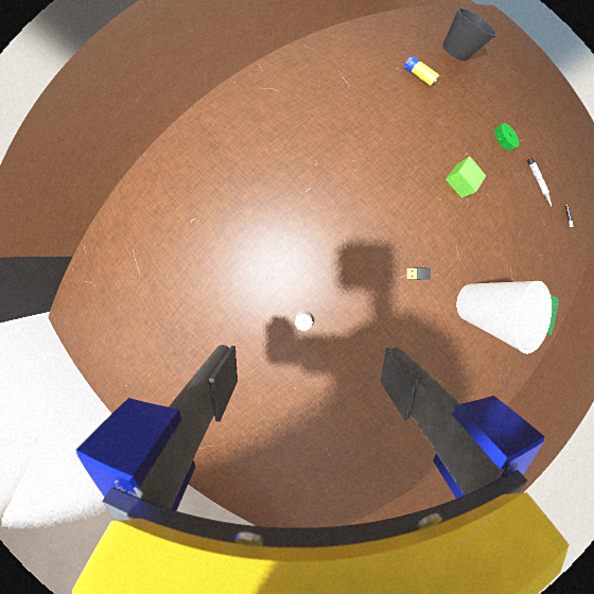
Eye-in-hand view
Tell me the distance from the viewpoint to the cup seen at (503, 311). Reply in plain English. Seen from the camera, the cup seen at (503, 311) lies at a depth of 16.5 cm.
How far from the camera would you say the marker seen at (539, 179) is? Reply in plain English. By my estimate, the marker seen at (539, 179) is 22.0 cm from the camera.
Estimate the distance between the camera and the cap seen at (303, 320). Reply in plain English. The distance between the lens and the cap seen at (303, 320) is 24.1 cm.
